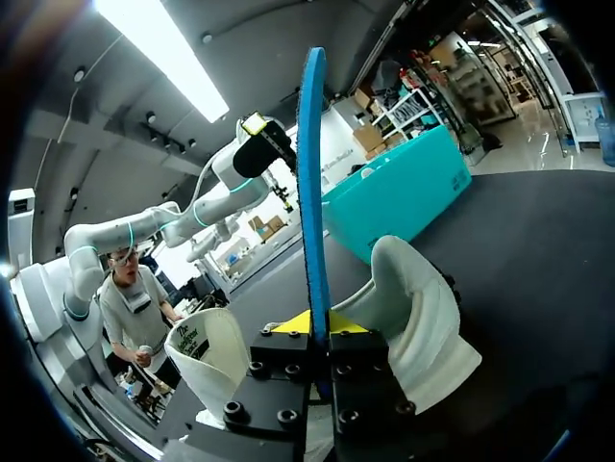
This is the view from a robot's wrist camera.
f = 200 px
From where this photo was taken, how far away is point 436,95? Answer: 201 cm
Report the depth value at point 277,100. Answer: 403 cm
Say which is nearer to the lens: point 431,114 or point 371,102. Answer: Point 431,114
